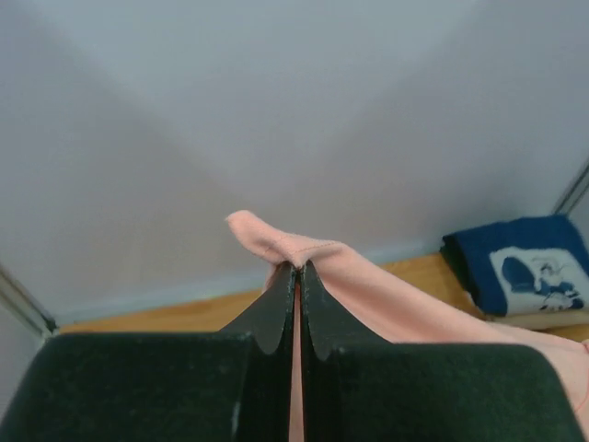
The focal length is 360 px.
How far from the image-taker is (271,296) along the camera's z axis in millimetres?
104

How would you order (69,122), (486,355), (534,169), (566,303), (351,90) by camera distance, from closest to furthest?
1. (486,355)
2. (69,122)
3. (351,90)
4. (566,303)
5. (534,169)

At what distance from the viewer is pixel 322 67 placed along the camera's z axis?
49.2cm

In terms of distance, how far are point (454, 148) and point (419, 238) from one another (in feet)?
0.79

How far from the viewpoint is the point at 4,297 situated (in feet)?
2.01

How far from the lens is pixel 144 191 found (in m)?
0.56

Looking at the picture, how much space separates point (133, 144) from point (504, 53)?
572 mm

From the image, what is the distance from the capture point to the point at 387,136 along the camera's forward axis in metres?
0.60

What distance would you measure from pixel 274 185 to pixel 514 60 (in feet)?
1.42

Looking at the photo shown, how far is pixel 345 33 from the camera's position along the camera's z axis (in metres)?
0.47

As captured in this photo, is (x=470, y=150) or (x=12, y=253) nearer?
(x=12, y=253)

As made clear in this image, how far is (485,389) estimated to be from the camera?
1.21 inches

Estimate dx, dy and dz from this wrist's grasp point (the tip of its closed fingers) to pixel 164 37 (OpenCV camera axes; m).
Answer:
(-0.160, -0.240, 0.270)

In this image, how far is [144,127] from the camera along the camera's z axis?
0.49 metres

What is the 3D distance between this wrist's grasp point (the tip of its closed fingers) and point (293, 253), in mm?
14

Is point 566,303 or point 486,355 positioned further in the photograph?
point 566,303

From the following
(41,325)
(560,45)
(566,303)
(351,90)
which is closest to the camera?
(351,90)

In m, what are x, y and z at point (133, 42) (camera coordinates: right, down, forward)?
(-0.195, -0.211, 0.415)

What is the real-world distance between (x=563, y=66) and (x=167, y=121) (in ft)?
2.10

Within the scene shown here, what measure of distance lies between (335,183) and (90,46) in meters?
0.41

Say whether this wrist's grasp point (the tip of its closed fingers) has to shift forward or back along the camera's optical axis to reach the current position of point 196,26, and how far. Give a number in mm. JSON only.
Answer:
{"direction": "forward", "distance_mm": 271}

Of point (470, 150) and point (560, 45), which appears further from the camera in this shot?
point (470, 150)

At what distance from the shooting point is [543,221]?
2.435 feet

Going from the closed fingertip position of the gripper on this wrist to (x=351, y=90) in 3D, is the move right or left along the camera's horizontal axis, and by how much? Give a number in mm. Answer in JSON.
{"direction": "right", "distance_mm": 75}

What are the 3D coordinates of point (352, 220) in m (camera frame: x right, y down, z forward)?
(0.106, -0.006, 0.730)

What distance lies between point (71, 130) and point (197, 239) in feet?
0.89

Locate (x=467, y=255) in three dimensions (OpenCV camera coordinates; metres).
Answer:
(0.332, 0.063, 0.710)
